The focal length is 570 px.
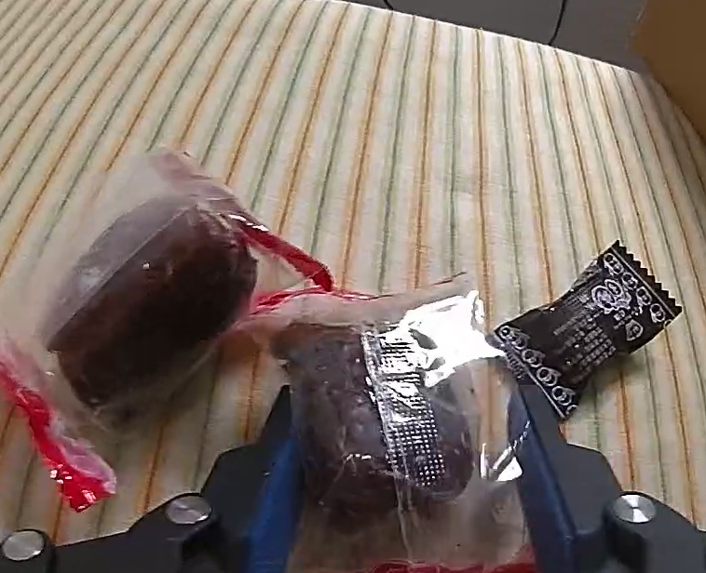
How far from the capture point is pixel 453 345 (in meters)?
0.106

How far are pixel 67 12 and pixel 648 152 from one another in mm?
241

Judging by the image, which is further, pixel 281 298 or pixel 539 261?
pixel 539 261

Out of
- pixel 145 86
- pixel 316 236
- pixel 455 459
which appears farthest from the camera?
pixel 145 86

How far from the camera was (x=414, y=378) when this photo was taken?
0.334ft

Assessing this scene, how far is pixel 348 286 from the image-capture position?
0.477ft

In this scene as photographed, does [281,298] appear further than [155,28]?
No

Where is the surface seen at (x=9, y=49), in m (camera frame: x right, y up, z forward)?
(-0.137, 0.089, 0.181)

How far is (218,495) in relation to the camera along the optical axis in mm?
87

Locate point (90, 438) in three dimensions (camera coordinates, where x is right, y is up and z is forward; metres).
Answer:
(-0.059, -0.034, 0.115)

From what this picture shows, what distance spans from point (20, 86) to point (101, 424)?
0.130m

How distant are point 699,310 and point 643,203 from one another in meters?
0.044

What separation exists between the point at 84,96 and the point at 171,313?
112 mm

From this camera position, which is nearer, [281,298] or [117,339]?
[117,339]

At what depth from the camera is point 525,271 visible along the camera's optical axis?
0.155m

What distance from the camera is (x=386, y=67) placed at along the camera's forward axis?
197 mm

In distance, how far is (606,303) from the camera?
0.458ft

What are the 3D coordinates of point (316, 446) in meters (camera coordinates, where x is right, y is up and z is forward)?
(-0.007, -0.028, 0.098)

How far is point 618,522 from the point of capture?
2.81 inches

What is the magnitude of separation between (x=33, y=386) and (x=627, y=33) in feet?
1.981

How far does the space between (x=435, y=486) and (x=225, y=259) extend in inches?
2.21

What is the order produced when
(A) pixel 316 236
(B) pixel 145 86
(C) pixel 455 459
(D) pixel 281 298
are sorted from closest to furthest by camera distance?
(C) pixel 455 459 < (D) pixel 281 298 < (A) pixel 316 236 < (B) pixel 145 86

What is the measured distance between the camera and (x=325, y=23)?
0.681 ft
